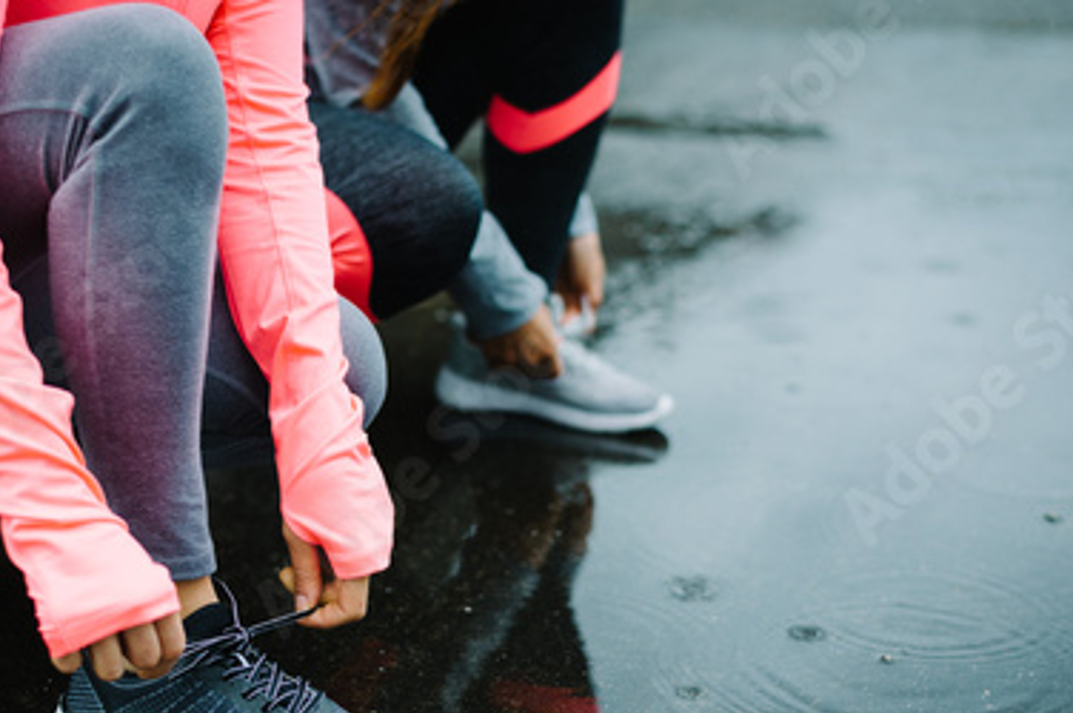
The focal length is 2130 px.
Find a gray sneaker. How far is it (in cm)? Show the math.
Location: (552, 397)
Opposite edges: (438, 375), (672, 406)
Apparent size = √((672 - 438)² + (406 - 375)²) = 236 px
Actual size ≈ 24.0 cm
Depth = focal length · actual size / apparent size = 2130 · 24.0 / 236 = 216.6 cm
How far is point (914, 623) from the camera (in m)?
1.732
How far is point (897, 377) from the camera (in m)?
2.285
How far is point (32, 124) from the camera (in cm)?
139.1
